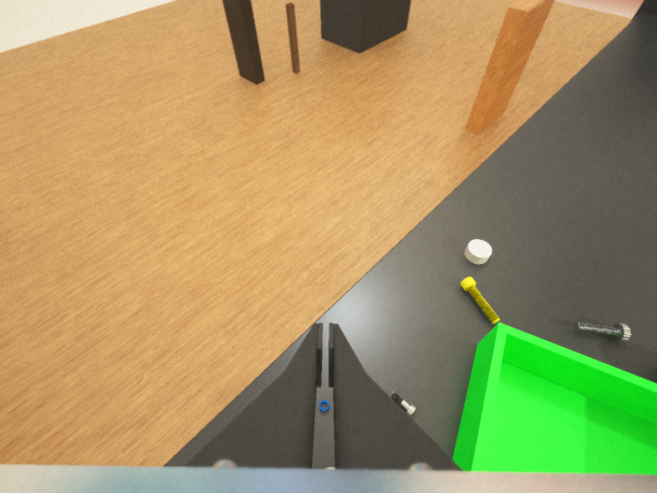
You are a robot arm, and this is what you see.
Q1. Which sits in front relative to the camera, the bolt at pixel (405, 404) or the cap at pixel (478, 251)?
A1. The bolt

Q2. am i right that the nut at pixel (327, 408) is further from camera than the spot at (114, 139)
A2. No

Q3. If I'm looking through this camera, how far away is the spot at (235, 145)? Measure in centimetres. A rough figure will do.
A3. Approx. 203 cm

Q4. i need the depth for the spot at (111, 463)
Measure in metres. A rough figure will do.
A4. Approx. 1.05 m

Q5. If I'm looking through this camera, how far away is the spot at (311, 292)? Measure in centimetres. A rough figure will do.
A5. Approx. 140 cm

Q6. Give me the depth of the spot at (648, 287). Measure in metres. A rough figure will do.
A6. Approx. 0.39 m

